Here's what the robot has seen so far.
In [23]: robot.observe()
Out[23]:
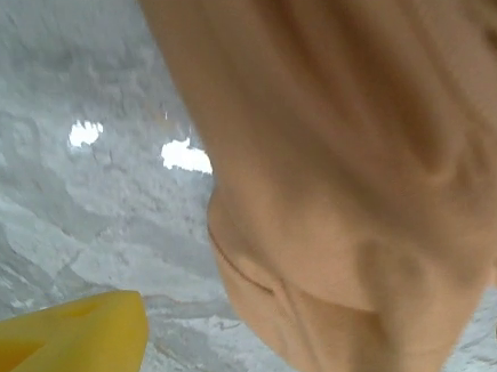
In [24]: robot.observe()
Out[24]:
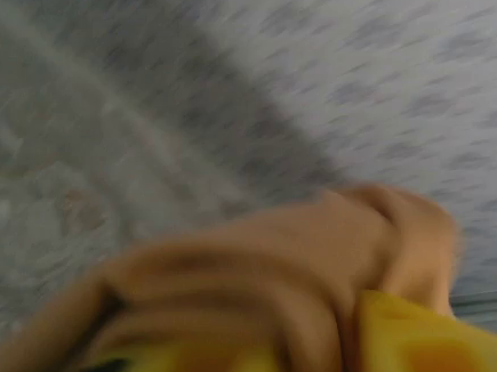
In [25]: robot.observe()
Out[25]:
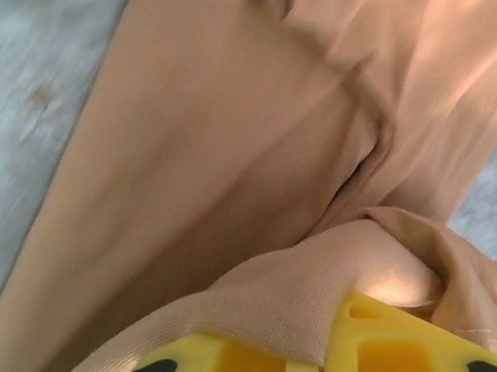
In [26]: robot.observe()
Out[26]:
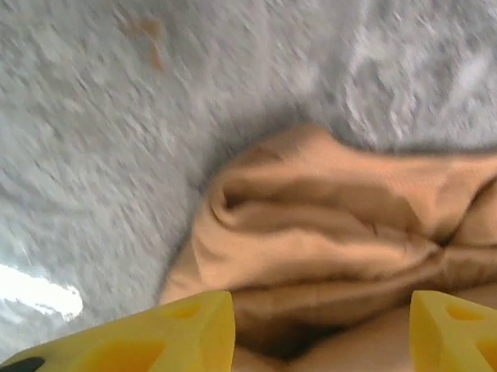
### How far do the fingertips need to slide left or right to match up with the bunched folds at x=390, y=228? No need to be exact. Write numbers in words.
Three centimetres right.

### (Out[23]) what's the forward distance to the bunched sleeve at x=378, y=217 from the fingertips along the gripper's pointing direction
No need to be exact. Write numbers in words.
Four centimetres.

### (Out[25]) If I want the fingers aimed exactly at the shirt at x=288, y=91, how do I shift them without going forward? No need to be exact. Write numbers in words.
One centimetre left, then two centimetres up.

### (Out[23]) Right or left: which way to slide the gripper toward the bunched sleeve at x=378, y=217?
Right.

